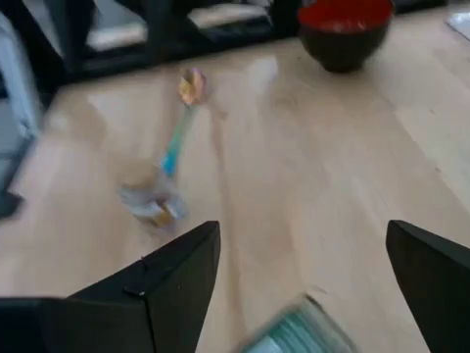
(1) What's the image-vertical offset of the green packet @ 304,331 from the gripper's line in the wrist camera?
Solution: down 7.9 cm
(2) Along the approach direction, how far is the green packet @ 304,331 past the fingertips?
Solution: around 3.2 cm
(3) What's the lateral misalignment of the green packet @ 304,331 relative to the jaws?
Solution: right 0.6 cm
